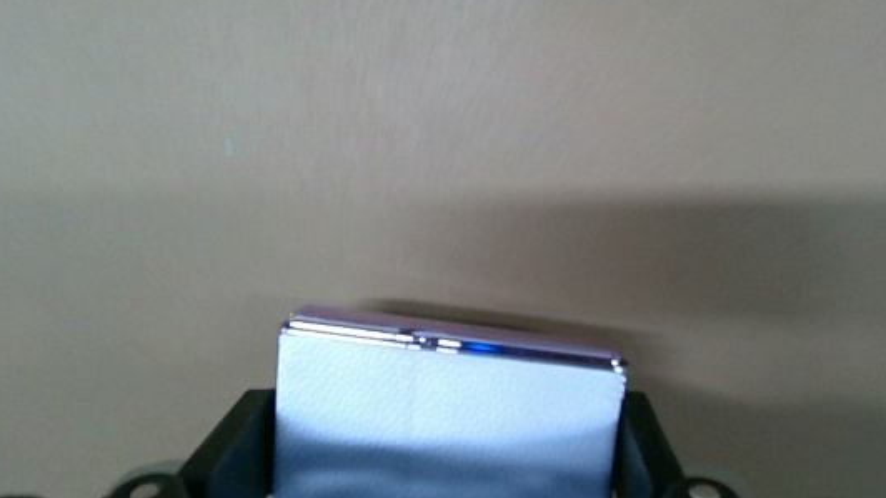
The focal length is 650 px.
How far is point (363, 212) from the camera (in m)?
0.169
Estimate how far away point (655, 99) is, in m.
0.158
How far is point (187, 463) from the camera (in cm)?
11.9
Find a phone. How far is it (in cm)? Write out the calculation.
Position in the image: (443, 448)
Endpoints: (277, 441), (611, 457)
Apparent size = √((611 − 277)² + (457 − 441)²) = 334 px
Physical size ≈ 7.0 cm
Depth = focal length × physical size ÷ apparent size = 650 × 7.0 ÷ 334 = 13.6 cm
